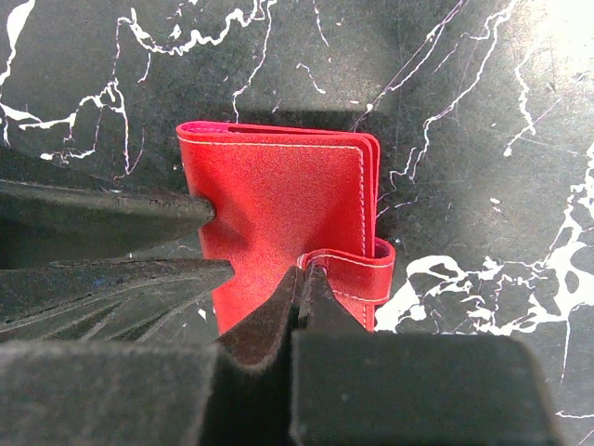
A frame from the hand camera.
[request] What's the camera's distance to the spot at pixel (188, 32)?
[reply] 5.7 inches
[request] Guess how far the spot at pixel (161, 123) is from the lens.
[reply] 6.6 inches
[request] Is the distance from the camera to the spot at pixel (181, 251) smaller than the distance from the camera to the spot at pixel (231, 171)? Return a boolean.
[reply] false
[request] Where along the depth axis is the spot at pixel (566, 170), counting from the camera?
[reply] 4.8 inches
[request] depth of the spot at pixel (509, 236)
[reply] 5.5 inches
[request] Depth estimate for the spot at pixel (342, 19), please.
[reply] 5.0 inches
